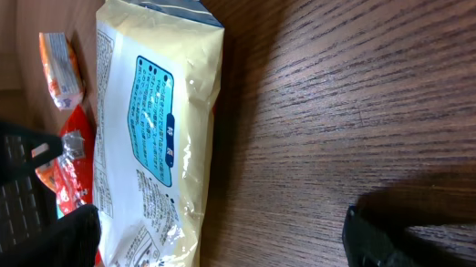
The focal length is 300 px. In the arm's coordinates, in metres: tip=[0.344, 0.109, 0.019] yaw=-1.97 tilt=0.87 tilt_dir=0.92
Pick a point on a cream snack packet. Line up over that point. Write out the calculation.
Cream snack packet: at (159, 32)
Going straight down, the gripper lands at: (288, 185)
Error right in the picture ≈ -0.054 m
Error up in the picture ≈ 0.059 m
Picture right, in the arm's axes = (cos(yaw), sin(yaw)) = (cos(-1.97), sin(-1.97)) = (-0.389, -0.921)
Picture up, in the arm's axes = (-sin(yaw), cos(yaw)) = (0.921, -0.389)
Move = error right × picture right + error up × picture up = -0.054 × (-0.389, -0.921) + 0.059 × (0.921, -0.389) = (0.075, 0.027) m
New position = tip + move = (0.344, 0.109) + (0.075, 0.027) = (0.419, 0.136) m
Length of the move = √(0.075² + 0.027²) = 0.080 m
Lined up before the move (within 0.02 m)? 0.080 ≥ 0.02, so no
